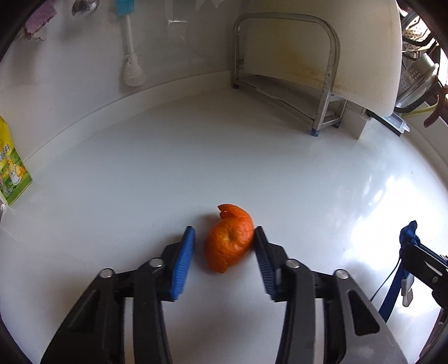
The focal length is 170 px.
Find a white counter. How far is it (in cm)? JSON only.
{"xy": [224, 154], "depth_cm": 18.9}
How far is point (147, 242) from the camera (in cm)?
12.6
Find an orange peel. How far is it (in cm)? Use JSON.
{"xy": [228, 240], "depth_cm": 10.7}
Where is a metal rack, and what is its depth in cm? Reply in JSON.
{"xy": [331, 70], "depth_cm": 13.5}
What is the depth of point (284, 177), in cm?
16.6
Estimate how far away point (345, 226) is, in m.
0.13
